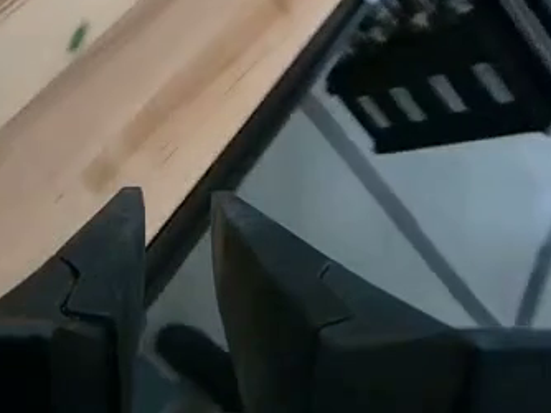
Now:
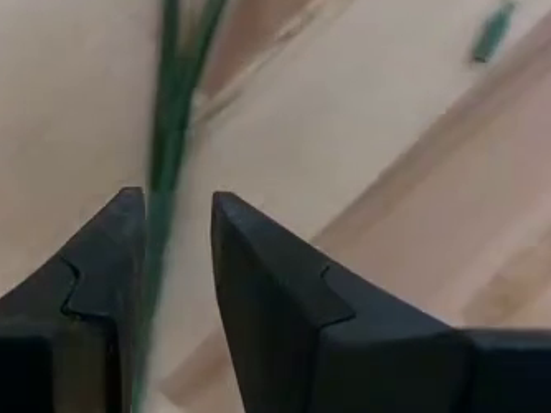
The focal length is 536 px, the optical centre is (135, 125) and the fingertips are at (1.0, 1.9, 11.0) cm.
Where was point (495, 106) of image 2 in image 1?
[85, 72]
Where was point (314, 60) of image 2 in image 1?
out of view
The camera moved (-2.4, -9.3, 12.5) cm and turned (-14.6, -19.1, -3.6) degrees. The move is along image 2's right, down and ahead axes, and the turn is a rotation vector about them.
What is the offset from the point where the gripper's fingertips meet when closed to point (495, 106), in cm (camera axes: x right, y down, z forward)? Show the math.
In image 1: (85, 72)
Lens distortion: small
Corrected for the turn = (85, 72) rotated by (14.6, 19.1, 3.6) degrees = (278, -75)
Parallax in x = 278 - 495 = -217 px
Pixels from centre = 278 - 135 = 143 px
Depth = (focal length * move right - pixels from centre * move ahead) / parallax = (536 * (-2.4) - 143 * 12.5) / (-217) = (-1286.4 - 1787.5) / (-217) = -3073.9 / (-217) = 14.2 cm
Right of the camera: about 9.7 cm
Down from the camera: about -0.5 cm
Offset = (right, down, depth) - fingertips = (9.7, -0.5, 14.2) - (1.0, 1.9, 11.0) = (8.7, -2.4, 3.2) cm
Between the fingers? no
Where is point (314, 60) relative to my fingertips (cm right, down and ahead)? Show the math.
In image 1: out of view, so can't triangulate
Depth: about 13.0 cm
Right of the camera = (x - centre x) * depth / focal length = (314 - 135) * 13.0 / 536 = 4.3 cm
Down from the camera = (y - centre y) * depth / focal length = (60 - 125) * 13.0 / 536 = -1.6 cm
Offset = (right, down, depth) - fingertips = (4.3, -1.6, 13.0) - (1.0, 1.9, 11.0) = (3.3, -3.5, 2.0) cm
Between the fingers? no
